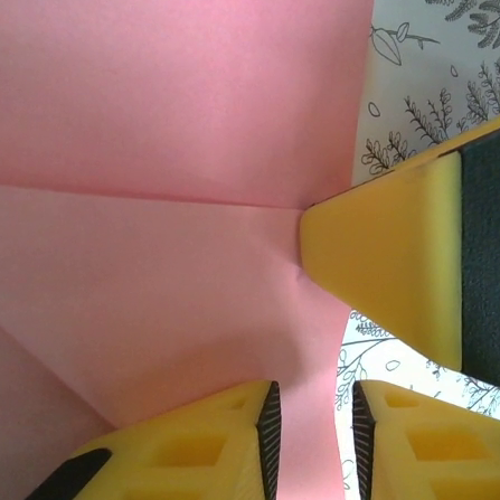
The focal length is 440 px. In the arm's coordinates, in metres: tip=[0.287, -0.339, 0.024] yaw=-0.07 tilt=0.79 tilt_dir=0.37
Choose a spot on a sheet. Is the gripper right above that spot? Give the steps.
Sheet: pixel (148, 104)
Where the gripper would land: (291, 385)
Offset right in the picture ≈ -0.030 m
Offset up in the picture ≈ 0.059 m
Picture right, in the arm's axes = (cos(yaw), sin(yaw)) = (cos(-0.07), sin(-0.07)) = (0.998, -0.070)
Picture up, in the arm's axes = (-sin(yaw), cos(yaw)) = (0.070, 0.998)
Move = offset right * picture right + offset up * picture up = -0.030 * (0.998, -0.070) + 0.059 * (0.070, 0.998) = (-0.026, 0.061) m
Target = tip + move = (0.287, -0.339) + (-0.026, 0.061) = (0.261, -0.278) m
Distance to move = sqrt((-0.026)^2 + 0.061^2) = 0.066 m
Lined up (within 0.02 m)? 0.066 >= 0.02, so no
